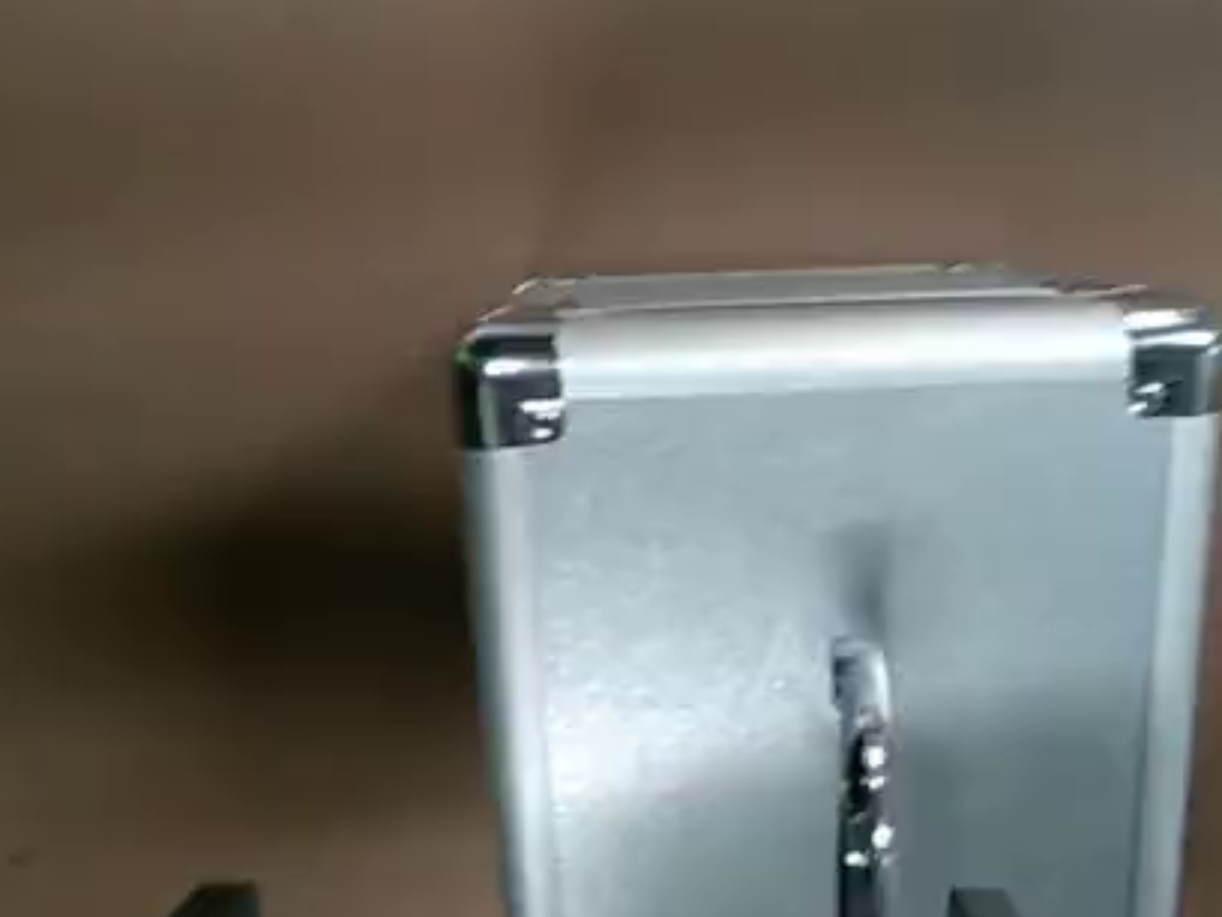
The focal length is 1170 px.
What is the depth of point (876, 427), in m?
0.234
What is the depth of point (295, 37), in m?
0.349
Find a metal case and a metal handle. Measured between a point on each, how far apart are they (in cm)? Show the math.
Metal case: pixel (750, 483), depth ≈ 23.6 cm
Metal handle: pixel (864, 855), depth ≈ 23.7 cm
Difference across the image ≈ 7.9 cm
Depth difference = 23.7 - 23.6 = 0.1 cm
Distance = sqrt(difference across the image^2 + depth difference^2) = sqrt(7.9^2 + 0.1^2) = 7.9 cm
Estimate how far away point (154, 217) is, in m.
0.361
